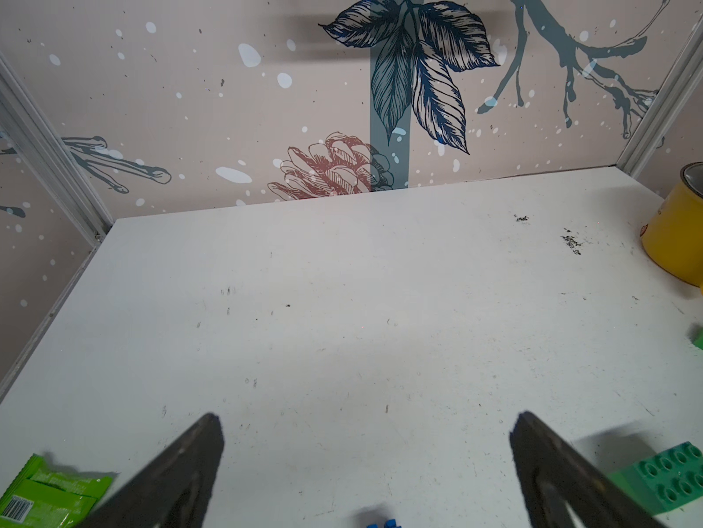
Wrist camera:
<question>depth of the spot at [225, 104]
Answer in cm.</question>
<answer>52.2</answer>
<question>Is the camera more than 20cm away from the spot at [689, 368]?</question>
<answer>Yes.</answer>
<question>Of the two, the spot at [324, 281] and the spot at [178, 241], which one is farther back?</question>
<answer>spot at [178, 241]</answer>
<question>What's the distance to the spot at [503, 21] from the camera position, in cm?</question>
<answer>50.2</answer>
